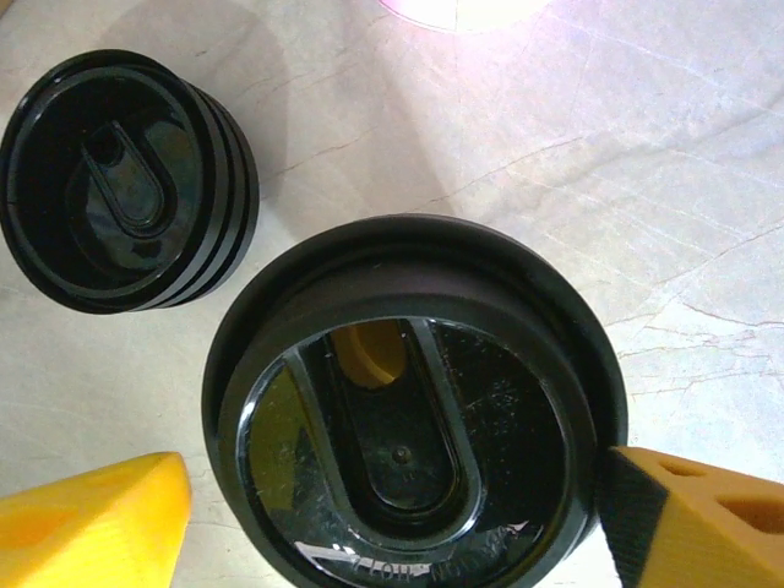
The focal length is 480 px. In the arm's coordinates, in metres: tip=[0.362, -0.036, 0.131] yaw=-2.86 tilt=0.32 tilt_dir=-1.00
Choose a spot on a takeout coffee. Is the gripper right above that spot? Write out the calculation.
Takeout coffee: at (404, 441)
Spot straight below the gripper: (394, 472)
Gap right in the picture ≈ 0.002 m
Gap up in the picture ≈ 0.007 m
Picture right, in the arm's axes = (cos(yaw), sin(yaw)) = (cos(-2.86), sin(-2.86)) = (-0.961, -0.278)
Picture up, in the arm's axes = (-sin(yaw), cos(yaw)) = (0.278, -0.961)
Move = gap right · picture right + gap up · picture up = 0.002 · (-0.961, -0.278) + 0.007 · (0.278, -0.961) = (0.000, -0.007) m
New position = tip + move = (0.362, -0.036) + (0.000, -0.007) = (0.362, -0.043) m
Length of the move = √(0.000² + (-0.007)²) = 0.007 m
Lined up (within 0.02 m)? 0.007 < 0.02, so yes
